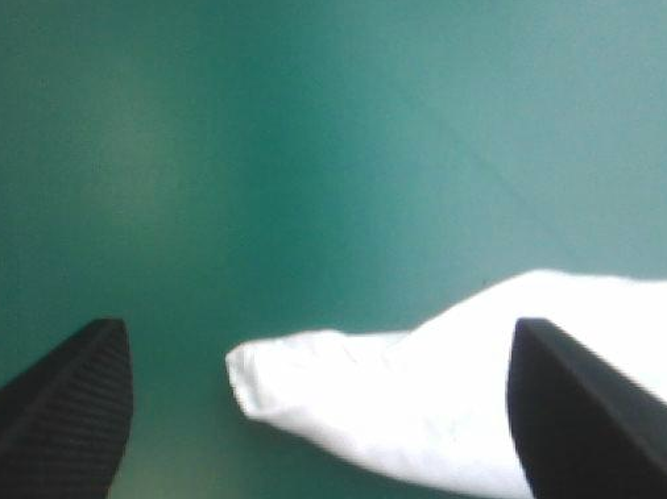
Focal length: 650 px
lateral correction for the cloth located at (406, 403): right
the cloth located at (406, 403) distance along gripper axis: 9.4 centimetres
